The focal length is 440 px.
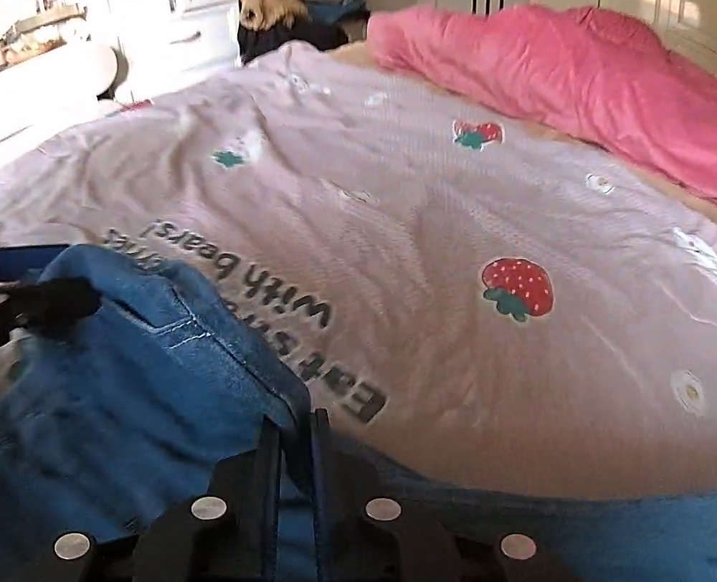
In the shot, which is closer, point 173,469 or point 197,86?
point 173,469

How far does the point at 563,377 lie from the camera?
243 mm

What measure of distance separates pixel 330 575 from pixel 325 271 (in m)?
0.246

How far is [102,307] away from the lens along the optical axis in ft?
0.519

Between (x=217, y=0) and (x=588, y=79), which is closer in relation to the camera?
(x=588, y=79)

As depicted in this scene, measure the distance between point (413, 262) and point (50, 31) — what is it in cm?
128.2

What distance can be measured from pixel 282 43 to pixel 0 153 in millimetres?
1048

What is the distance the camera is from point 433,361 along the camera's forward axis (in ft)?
0.815

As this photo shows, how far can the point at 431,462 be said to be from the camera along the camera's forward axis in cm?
20.3

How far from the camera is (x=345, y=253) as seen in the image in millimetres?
312

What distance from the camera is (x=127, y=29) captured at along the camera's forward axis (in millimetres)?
1038

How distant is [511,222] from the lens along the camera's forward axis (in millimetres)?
359

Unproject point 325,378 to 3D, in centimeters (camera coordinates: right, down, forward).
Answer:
(-1.8, 4.8, 23.7)

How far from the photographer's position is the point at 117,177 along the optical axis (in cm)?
39.5

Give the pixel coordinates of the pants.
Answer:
(155,359)

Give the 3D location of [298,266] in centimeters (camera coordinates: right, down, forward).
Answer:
(-4.1, -1.7, 30.0)

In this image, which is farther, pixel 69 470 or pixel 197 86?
pixel 197 86

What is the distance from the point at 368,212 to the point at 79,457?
10.66 inches
